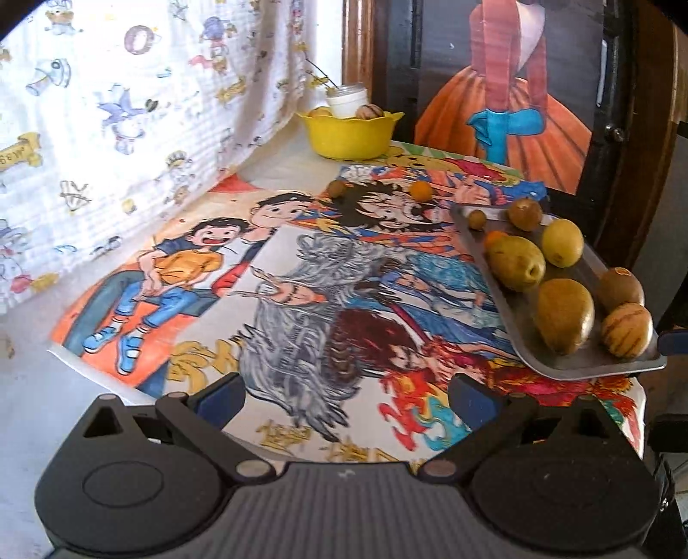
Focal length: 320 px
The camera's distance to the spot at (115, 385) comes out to 18.3 cm.
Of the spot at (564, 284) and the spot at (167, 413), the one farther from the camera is the spot at (564, 284).
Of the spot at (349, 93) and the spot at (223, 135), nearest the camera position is the spot at (223, 135).
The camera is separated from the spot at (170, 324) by 22.9 cm.
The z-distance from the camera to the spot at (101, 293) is 24.9 cm.
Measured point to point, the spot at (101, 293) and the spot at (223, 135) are 25.1 cm apart.
